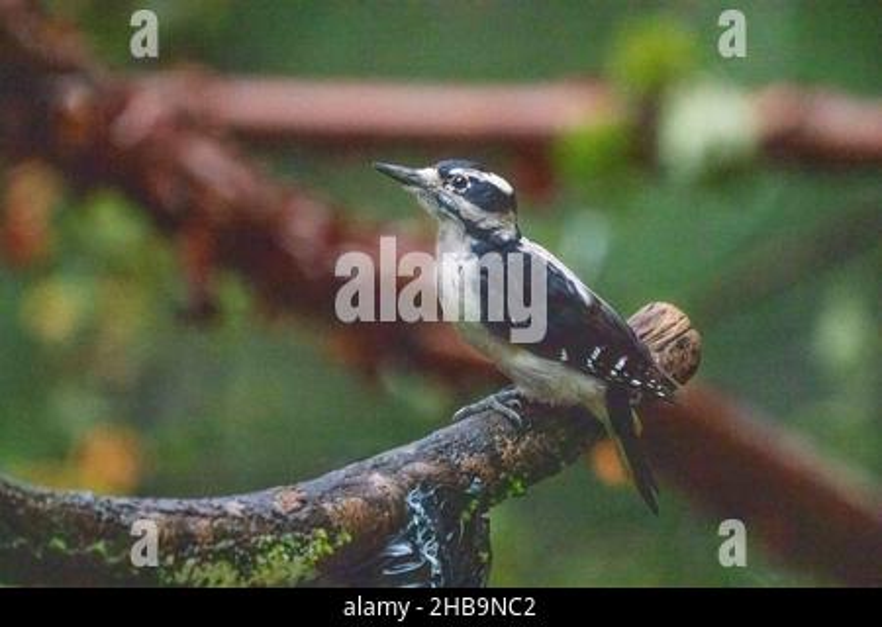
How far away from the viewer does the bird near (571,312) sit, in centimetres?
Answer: About 129.7 cm.
